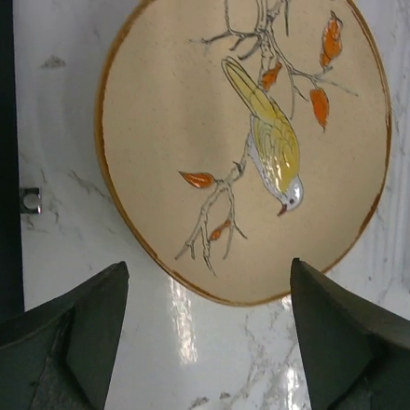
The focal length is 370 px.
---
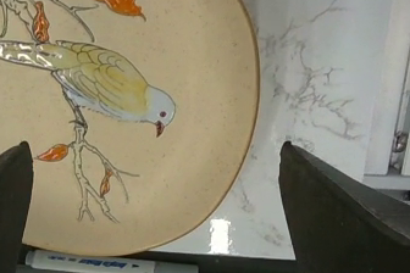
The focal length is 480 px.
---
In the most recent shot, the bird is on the left.
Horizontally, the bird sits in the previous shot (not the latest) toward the right.
